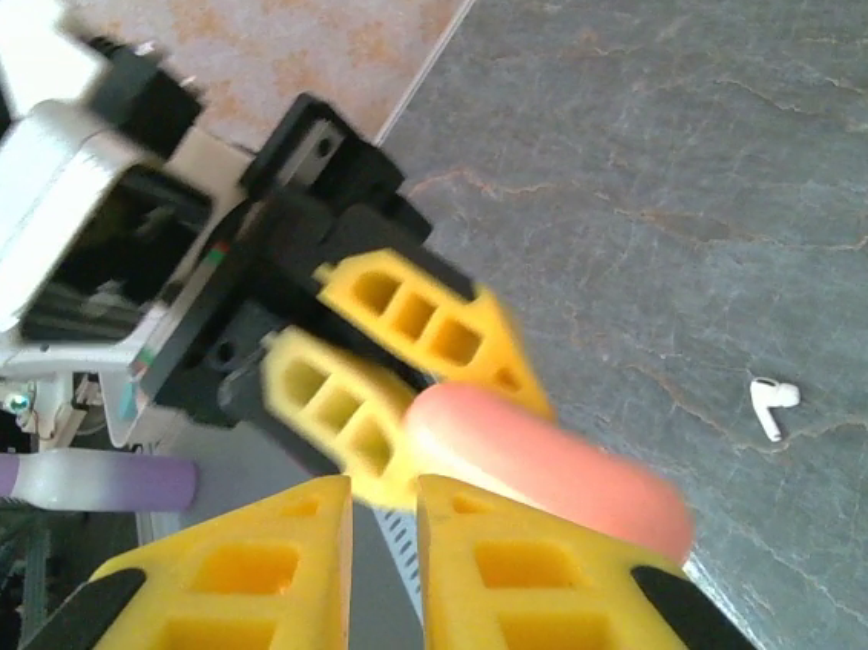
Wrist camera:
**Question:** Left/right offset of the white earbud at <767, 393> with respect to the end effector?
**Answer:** Approximately 8.2 inches right.

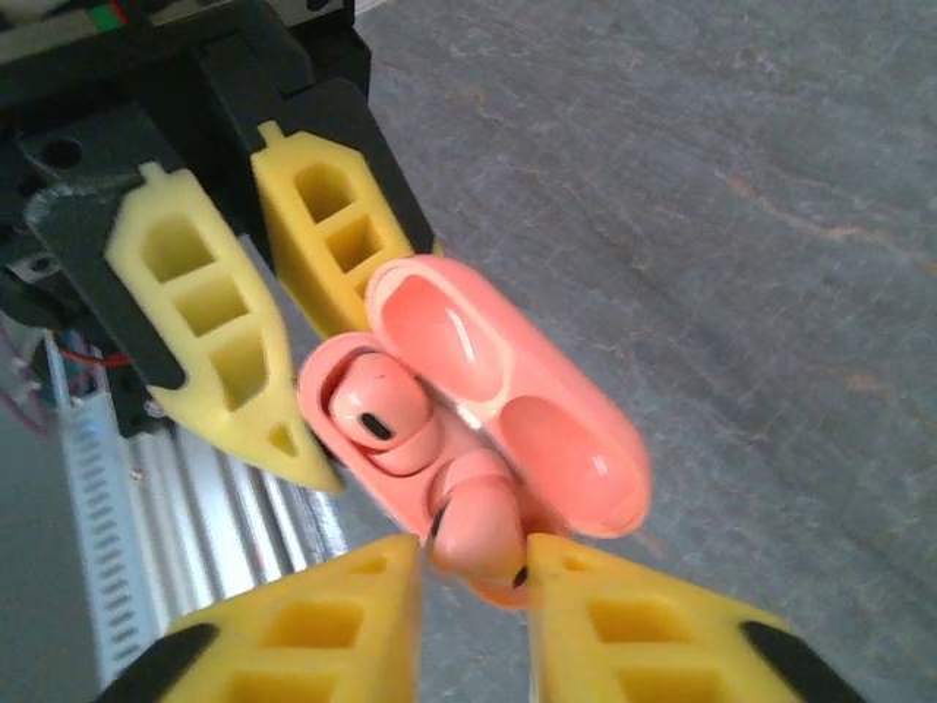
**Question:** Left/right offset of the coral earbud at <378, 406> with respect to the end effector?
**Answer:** Approximately 0.6 inches left.

